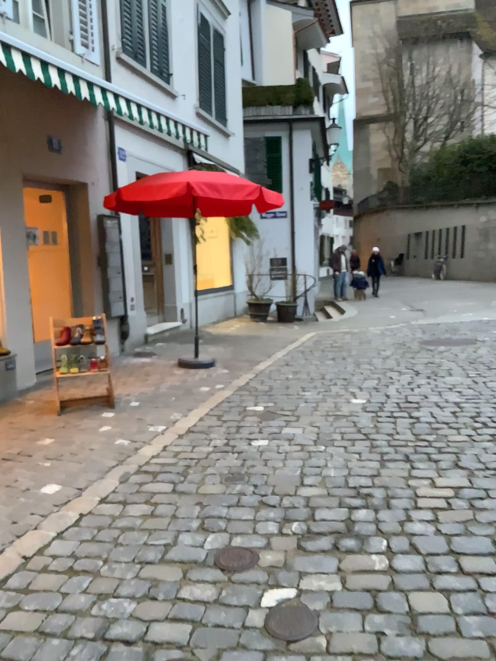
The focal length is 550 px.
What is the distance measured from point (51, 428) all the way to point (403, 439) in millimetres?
2543

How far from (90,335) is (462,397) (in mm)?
3190

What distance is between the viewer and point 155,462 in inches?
139

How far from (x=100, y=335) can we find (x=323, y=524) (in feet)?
9.45

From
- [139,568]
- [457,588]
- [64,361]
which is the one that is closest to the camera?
[457,588]

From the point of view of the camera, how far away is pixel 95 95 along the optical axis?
4227 millimetres

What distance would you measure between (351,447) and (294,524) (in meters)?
1.07

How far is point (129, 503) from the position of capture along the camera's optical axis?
2.97 m

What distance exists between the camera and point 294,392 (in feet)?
16.2

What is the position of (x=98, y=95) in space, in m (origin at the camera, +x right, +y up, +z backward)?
(-1.14, 1.75, -4.25)

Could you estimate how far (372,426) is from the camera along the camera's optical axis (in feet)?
13.1

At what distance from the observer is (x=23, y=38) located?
340cm

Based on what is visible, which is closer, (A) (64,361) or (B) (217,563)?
(B) (217,563)

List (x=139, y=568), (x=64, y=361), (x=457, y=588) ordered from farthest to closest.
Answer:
1. (x=64, y=361)
2. (x=139, y=568)
3. (x=457, y=588)

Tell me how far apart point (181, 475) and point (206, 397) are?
5.05 feet

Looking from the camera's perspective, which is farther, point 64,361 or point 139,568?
point 64,361

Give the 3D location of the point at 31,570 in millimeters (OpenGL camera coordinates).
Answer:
(-930, -1066, -2383)

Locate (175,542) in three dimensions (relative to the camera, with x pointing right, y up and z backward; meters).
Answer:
(-0.33, -1.01, -2.56)

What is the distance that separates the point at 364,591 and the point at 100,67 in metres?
4.24

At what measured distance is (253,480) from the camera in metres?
3.19

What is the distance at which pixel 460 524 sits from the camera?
2541mm

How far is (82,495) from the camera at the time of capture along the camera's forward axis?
3061mm
